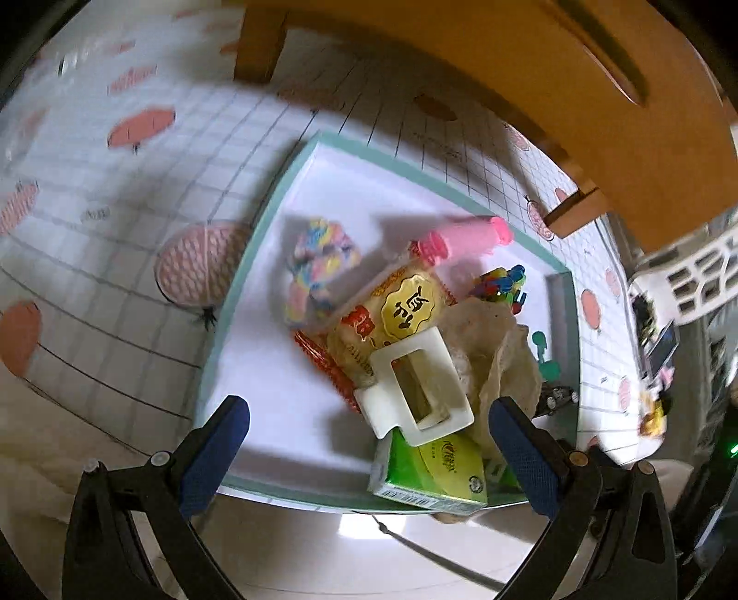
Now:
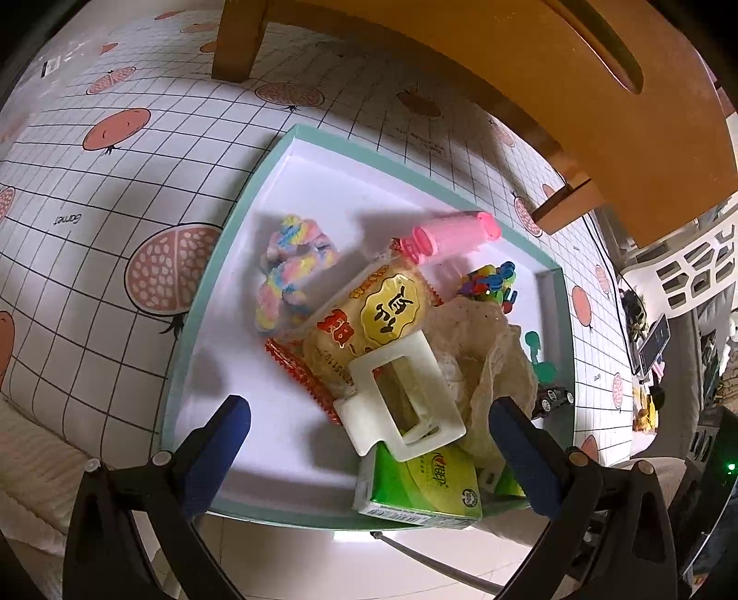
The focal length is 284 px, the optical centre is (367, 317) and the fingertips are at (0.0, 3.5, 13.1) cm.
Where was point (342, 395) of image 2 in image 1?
[363, 384]
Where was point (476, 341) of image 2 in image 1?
[486, 339]
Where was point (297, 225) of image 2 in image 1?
[323, 227]
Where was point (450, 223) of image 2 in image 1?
[464, 227]
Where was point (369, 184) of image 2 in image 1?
[390, 189]
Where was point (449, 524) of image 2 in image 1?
[455, 508]
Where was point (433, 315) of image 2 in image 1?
[447, 313]
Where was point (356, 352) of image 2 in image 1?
[376, 345]
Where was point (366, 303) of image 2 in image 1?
[386, 300]
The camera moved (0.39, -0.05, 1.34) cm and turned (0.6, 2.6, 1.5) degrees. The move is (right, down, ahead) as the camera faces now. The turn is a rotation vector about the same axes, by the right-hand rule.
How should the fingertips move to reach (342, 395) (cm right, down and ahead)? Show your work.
Match in image 1: (363, 384)
Lens distortion: small
Without the rotation = (363, 384) rotated by (-0.6, -2.6, -1.5) degrees = (352, 388)
Disparity in x = 352 - 342 = 10 px
Pixels from centre = 352 - 367 = -15 px
Depth = (focal length * move right - pixels from centre * move ahead) / disparity = (284 * 0.39 - (-15) * 1.34) / 10 = (110.76 - (-20.1)) / 10 = 130.86 / 10 = 13.1 cm
Right of the camera = (x - centre x) * depth / focal length = (342 - 367) * 13.1 / 284 = -1.2 cm
Down from the camera = (y - centre y) * depth / focal length = (395 - 317) * 13.1 / 284 = 3.6 cm
From the fingertips = (right, down, depth) - fingertips = (-1.2, 3.6, 13.1) - (0.0, 3.5, 13.1) = (-1.2, 0.1, 0.0) cm
If I closed now, would that point be between the fingertips? yes
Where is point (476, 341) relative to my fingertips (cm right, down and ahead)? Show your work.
Match in image 1: (486, 339)
Lens distortion: small
Without the rotation = (486, 339) rotated by (-0.6, -2.6, -1.5) degrees = (472, 339)
Disparity in x = 472 - 476 = -4 px, too small to triangulate
Estimated depth: about 16.0 cm
Right of the camera: about 6.5 cm
Down from the camera: about 1.4 cm
From the fingertips = (right, down, depth) - fingertips = (6.5, 1.4, 16.0) - (0.0, 3.5, 13.1) = (6.5, -2.1, 2.9) cm
If I closed now, would that point be between the fingertips? no
